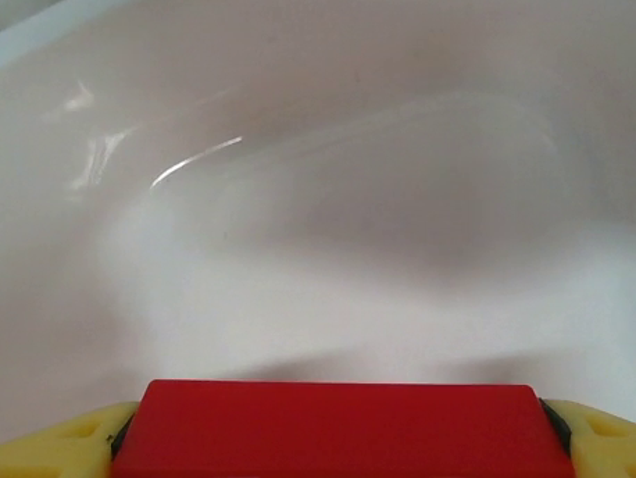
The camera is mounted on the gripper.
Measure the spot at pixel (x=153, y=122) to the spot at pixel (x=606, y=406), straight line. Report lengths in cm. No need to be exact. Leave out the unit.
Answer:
13
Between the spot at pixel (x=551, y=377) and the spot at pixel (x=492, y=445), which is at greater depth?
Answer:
spot at pixel (x=551, y=377)
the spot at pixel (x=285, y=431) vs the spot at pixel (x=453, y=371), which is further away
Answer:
spot at pixel (x=453, y=371)
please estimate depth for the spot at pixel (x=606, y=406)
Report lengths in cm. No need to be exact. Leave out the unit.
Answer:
13
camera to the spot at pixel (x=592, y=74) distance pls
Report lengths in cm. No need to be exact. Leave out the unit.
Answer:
13
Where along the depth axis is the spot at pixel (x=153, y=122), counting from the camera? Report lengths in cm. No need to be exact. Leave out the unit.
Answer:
13
